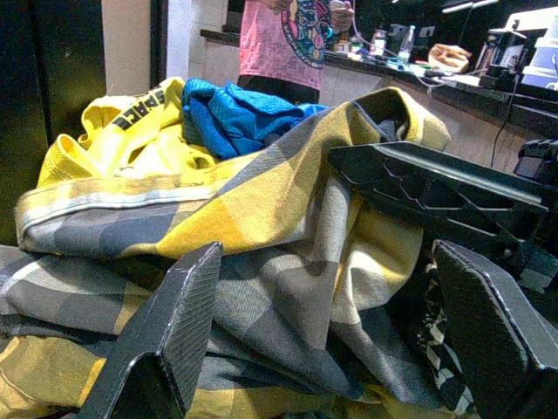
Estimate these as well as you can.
From the lens, the spot at pixel [285, 319] is about 14.6cm away.
The camera is separated from the spot at pixel [500, 224] by 11.9cm.
Measured from the camera, the farther of the spot at pixel [248, 44] and the spot at pixel [57, 185] is the spot at pixel [248, 44].
The spot at pixel [48, 125] and the spot at pixel [285, 319] sit about 26.9cm from each other.
The distance from the spot at pixel [61, 232] to the spot at pixel [57, 185] is 4.1cm.
Of the spot at pixel [356, 180] and the spot at pixel [61, 232], the more distant from the viewpoint is the spot at pixel [61, 232].
The camera sees the spot at pixel [48, 125] at a depth of 29.3cm.
